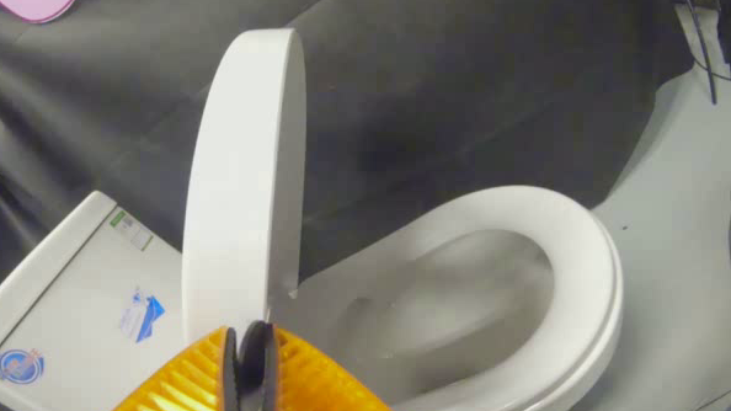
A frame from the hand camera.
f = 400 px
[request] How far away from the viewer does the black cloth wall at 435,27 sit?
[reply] 59.5 centimetres
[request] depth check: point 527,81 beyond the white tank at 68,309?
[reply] yes
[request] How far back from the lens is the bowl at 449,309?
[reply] 50.9 centimetres
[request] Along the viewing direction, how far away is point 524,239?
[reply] 40.6 centimetres
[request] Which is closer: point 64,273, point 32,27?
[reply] point 64,273
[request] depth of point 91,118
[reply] 64.6 centimetres
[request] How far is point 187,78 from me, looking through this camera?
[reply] 62.4 centimetres
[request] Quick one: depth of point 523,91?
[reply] 65.9 centimetres
